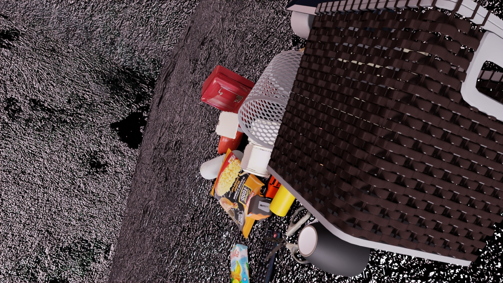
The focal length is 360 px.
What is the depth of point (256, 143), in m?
0.830
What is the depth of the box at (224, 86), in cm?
124.0
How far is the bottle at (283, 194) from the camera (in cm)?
81.8
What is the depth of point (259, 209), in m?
0.869
